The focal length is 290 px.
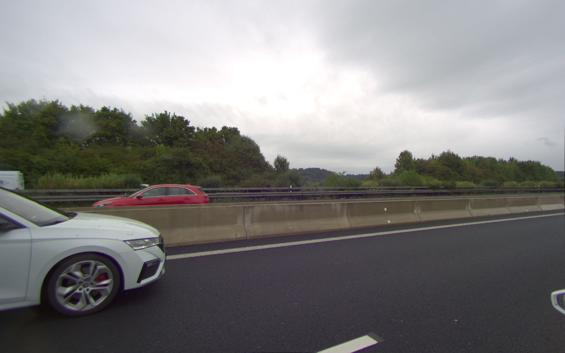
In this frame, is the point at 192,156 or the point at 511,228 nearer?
the point at 511,228

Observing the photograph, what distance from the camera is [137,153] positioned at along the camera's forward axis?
41436 mm

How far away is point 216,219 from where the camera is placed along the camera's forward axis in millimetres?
7099

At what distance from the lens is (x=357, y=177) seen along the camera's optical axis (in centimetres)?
3134

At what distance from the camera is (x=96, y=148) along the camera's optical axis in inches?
1581

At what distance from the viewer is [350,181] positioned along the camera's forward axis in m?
30.4

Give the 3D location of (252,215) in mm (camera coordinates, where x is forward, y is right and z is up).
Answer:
(7592, -858, -937)

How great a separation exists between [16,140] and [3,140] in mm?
1216

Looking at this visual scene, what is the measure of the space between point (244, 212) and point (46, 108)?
4723 centimetres

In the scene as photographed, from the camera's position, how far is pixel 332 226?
8.69 meters

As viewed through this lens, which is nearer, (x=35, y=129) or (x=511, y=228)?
(x=511, y=228)

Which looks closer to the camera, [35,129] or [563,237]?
[563,237]

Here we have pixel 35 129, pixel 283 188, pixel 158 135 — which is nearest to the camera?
pixel 283 188

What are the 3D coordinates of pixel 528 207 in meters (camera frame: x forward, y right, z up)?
(15.51, 13.07, -1.50)

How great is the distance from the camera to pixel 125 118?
45.6 m

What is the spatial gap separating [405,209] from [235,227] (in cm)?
670

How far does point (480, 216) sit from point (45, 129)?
4950 cm

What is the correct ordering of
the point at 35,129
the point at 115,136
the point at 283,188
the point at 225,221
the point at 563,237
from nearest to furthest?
the point at 225,221, the point at 563,237, the point at 283,188, the point at 35,129, the point at 115,136

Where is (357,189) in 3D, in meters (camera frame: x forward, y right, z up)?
(30.51, 7.65, -1.03)

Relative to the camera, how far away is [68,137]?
132ft

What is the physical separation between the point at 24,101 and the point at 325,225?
165 ft

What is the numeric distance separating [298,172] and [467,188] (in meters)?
27.1

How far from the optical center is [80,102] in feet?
141
